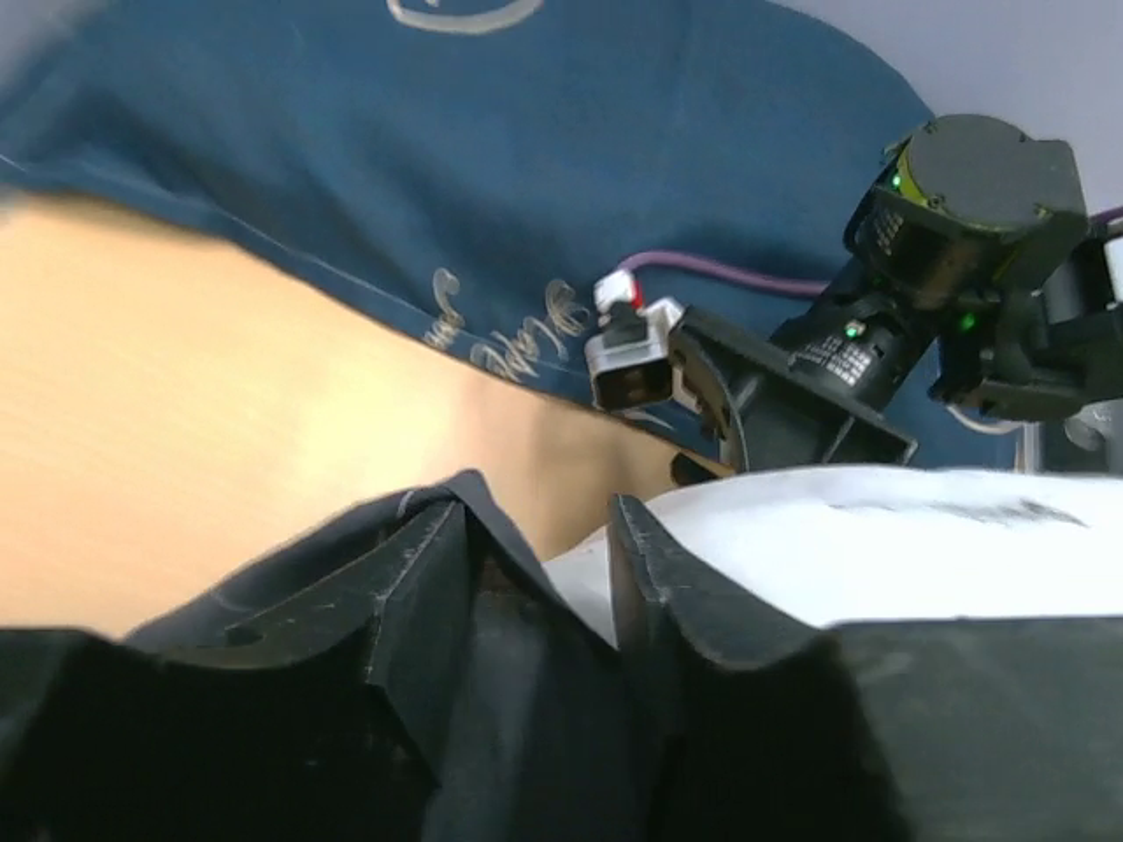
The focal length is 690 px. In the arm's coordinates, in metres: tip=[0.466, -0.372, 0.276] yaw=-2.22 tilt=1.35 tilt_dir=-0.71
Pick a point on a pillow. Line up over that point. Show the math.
Pillow: at (446, 162)
Going straight down, the gripper lands at: (438, 656)
Error right in the image ≈ -0.023 m
Error up in the image ≈ 0.261 m
Image right, in the arm's axes = (cos(yaw), sin(yaw)) = (cos(-2.22), sin(-2.22)) = (-0.605, -0.797)
Image up, in the arm's axes = (-sin(yaw), cos(yaw)) = (0.797, -0.605)
Move = error right × image right + error up × image up = -0.023 × (-0.605, -0.797) + 0.261 × (0.797, -0.605) = (0.222, -0.140) m
Goal = tip + move = (0.466, -0.372) + (0.222, -0.140) = (0.688, -0.512) m
Distance to move = √(0.222² + (-0.140)²) = 0.262 m
Lined up to begin with (within 0.02 m)? 0.262 ≥ 0.02, so no
